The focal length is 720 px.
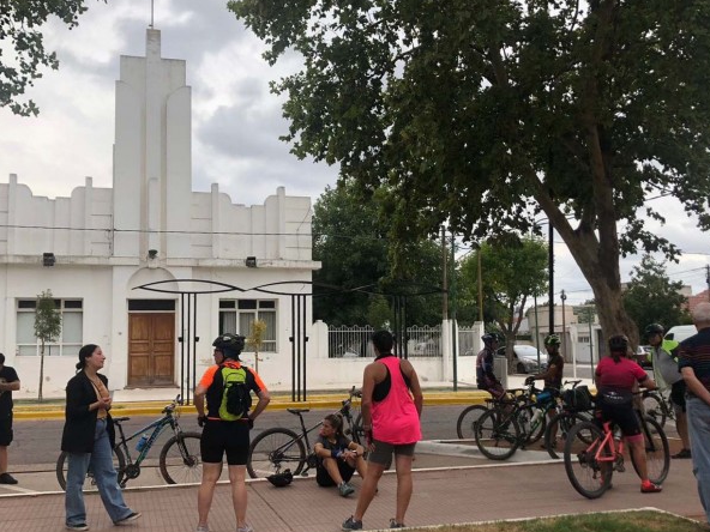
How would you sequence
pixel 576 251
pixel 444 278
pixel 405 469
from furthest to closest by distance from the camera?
1. pixel 444 278
2. pixel 576 251
3. pixel 405 469

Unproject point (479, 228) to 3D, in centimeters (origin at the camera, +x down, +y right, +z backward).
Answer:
(-69, 227, -1330)

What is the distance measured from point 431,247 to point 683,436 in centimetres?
2894

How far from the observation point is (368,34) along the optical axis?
1163 cm

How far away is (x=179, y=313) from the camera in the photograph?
24992 millimetres

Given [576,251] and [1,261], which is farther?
[1,261]

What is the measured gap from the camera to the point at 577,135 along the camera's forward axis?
12059 millimetres

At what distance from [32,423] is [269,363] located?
10947mm

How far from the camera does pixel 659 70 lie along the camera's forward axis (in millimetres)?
10331

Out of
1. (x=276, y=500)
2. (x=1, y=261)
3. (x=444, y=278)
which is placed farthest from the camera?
(x=444, y=278)

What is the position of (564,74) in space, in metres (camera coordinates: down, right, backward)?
(-3.02, 3.30, -11.54)

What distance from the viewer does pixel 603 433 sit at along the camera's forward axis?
26.0ft

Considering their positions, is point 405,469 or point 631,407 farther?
point 631,407

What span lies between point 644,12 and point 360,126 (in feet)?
14.7

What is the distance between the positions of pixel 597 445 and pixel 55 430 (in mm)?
11025

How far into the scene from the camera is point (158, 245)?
24870 mm

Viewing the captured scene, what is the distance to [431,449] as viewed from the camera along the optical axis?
444 inches

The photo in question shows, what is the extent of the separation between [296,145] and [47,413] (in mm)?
9318

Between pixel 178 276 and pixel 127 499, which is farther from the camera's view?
pixel 178 276

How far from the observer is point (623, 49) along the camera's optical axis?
1126 cm

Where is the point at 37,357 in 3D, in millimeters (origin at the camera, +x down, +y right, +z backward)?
(3065, -10599, -23708)

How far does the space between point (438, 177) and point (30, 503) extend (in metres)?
6.90

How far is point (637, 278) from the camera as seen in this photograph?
150 feet
